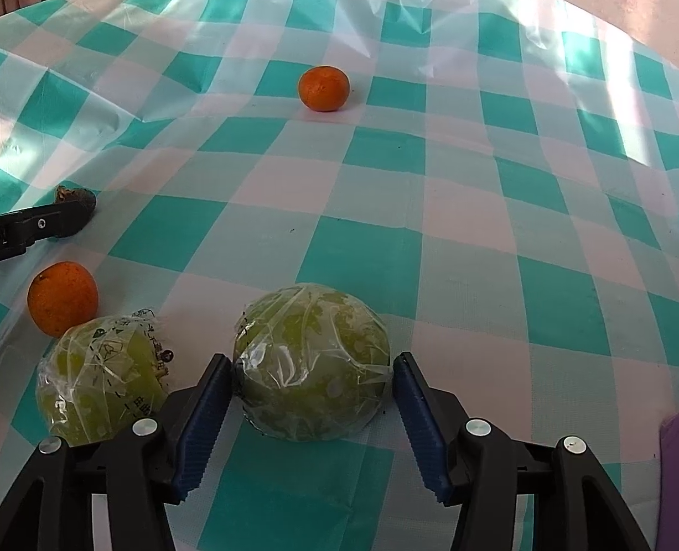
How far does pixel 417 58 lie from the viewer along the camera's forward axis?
31.2 centimetres

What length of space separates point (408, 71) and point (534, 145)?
154mm

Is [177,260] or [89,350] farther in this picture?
[177,260]

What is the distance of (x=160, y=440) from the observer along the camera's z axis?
64 mm

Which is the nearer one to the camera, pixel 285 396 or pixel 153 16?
pixel 285 396

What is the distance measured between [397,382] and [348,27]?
373 mm

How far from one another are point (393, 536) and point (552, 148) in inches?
12.40

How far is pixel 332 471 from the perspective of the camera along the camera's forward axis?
0.103 metres

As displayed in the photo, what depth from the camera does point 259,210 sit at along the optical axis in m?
0.187

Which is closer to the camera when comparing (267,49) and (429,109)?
(429,109)

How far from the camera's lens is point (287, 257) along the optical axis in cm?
16.4

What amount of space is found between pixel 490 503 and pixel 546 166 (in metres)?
0.274

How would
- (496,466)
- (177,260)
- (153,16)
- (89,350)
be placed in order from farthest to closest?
(153,16) → (177,260) → (89,350) → (496,466)

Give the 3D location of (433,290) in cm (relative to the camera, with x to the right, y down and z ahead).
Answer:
(4.3, 0.7, 15.5)

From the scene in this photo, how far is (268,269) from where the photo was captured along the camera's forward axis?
0.159m

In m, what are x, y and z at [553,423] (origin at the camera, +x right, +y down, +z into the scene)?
(0.091, 0.061, 0.113)

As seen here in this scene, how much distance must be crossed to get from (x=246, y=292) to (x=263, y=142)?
0.138 meters

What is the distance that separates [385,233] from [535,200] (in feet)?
0.398

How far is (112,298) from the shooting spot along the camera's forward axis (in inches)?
5.67

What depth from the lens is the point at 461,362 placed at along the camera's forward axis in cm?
13.1

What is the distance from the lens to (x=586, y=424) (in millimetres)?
111

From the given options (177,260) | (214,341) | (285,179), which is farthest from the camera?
(285,179)

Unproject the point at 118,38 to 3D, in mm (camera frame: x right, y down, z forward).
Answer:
(-235, -262, 246)
